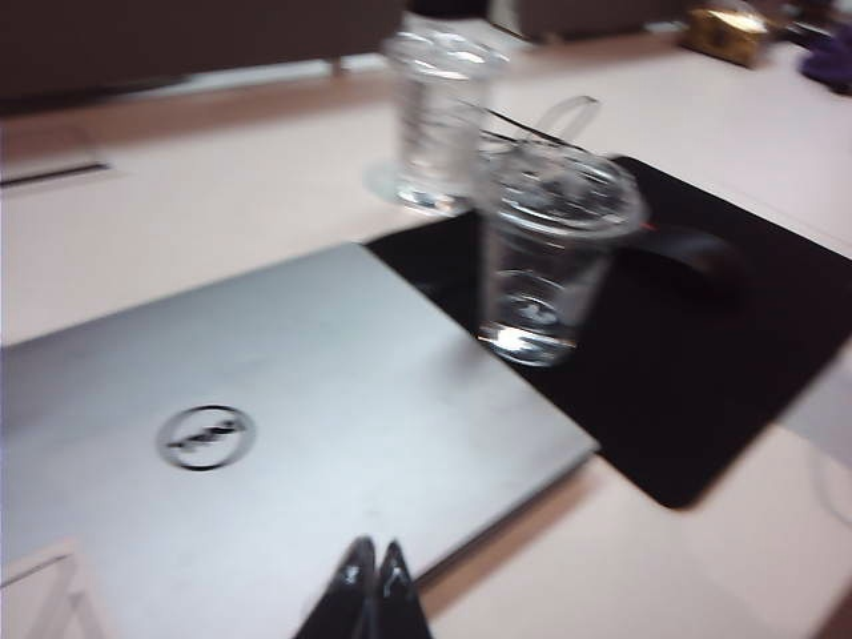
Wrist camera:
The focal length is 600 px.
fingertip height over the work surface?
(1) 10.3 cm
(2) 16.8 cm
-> 2
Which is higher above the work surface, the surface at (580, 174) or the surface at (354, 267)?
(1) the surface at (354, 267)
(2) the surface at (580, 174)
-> 2
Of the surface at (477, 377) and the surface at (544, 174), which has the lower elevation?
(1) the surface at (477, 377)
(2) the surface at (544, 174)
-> 1
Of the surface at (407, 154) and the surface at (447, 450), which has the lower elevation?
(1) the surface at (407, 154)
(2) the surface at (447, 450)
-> 2
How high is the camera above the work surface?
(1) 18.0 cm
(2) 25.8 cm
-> 2
